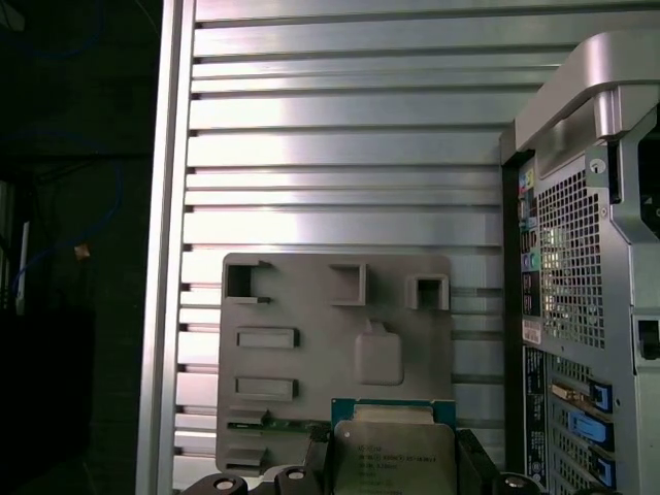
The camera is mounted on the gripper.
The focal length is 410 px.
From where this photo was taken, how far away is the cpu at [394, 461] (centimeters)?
approximately 14.4 cm
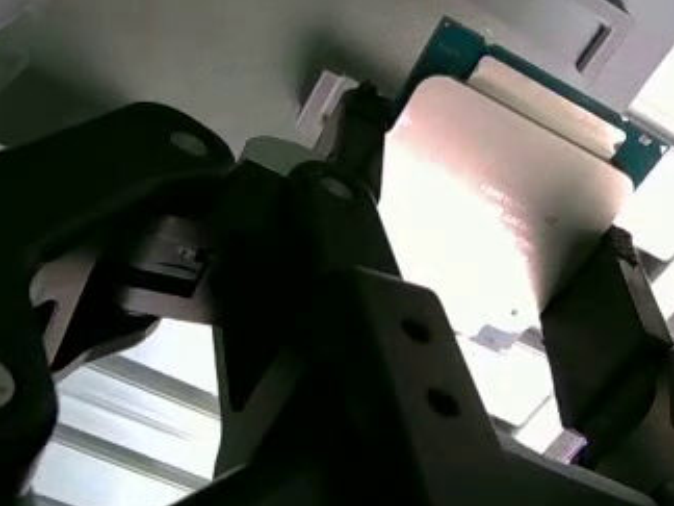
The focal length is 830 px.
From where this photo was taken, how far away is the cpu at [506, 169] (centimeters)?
approximately 14.5 cm
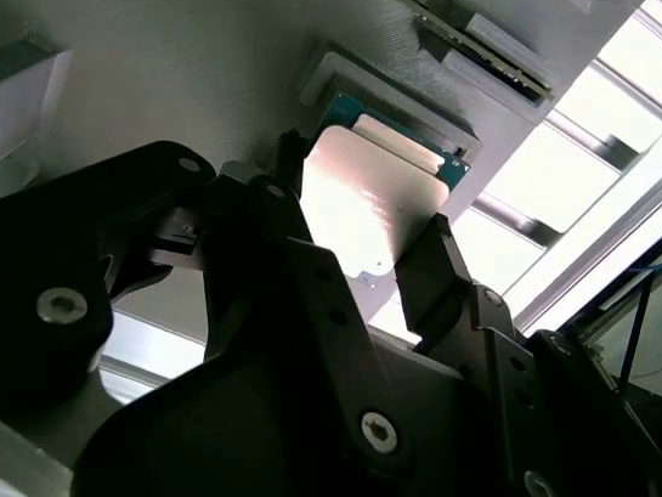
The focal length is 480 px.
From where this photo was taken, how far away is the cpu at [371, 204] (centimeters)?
approximately 14.8 cm
